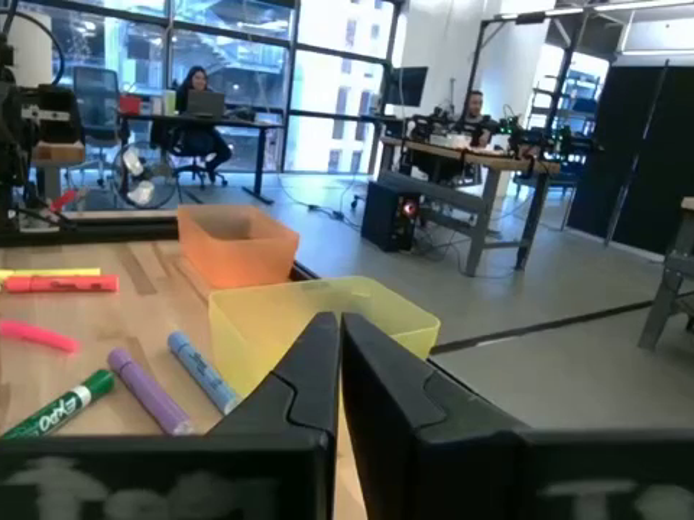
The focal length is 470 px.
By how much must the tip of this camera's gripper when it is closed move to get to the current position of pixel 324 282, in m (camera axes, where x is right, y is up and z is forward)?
(-0.025, -0.006, 0.383)

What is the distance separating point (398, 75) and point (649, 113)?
2.229 m

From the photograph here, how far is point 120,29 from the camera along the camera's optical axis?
13.458 ft

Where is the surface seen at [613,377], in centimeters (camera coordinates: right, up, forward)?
(123.5, -54.8, 231.3)

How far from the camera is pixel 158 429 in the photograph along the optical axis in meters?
0.334

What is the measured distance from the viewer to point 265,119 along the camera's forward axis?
5.027 m

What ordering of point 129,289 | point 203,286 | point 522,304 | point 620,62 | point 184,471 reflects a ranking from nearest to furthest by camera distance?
point 184,471
point 129,289
point 203,286
point 522,304
point 620,62

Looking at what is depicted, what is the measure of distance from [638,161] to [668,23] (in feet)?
4.281

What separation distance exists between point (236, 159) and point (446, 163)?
7.453 ft

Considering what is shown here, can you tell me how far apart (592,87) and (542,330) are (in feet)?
10.970

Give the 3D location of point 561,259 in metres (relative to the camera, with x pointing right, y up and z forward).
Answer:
(1.790, 0.009, 4.136)

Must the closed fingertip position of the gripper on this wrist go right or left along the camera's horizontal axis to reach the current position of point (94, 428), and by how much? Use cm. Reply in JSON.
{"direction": "left", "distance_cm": 18.2}

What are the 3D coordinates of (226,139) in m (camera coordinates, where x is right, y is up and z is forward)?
(-1.243, 1.240, 4.735)

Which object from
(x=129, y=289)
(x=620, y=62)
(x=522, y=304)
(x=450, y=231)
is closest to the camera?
(x=129, y=289)

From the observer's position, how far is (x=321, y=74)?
5.151 meters

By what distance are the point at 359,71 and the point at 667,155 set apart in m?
3.059

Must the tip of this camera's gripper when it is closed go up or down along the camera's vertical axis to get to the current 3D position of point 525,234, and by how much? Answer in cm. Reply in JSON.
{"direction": "up", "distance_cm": 20.8}

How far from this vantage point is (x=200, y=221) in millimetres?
738

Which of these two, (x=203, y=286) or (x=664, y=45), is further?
(x=664, y=45)

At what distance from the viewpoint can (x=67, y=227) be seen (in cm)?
66.1

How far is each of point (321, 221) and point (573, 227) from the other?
2594 mm

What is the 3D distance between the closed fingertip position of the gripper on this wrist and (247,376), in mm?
262

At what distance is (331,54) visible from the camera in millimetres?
5118

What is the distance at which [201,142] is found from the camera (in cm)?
423.2

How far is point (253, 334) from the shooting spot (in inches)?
18.06

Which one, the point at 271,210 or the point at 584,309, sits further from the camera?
the point at 271,210
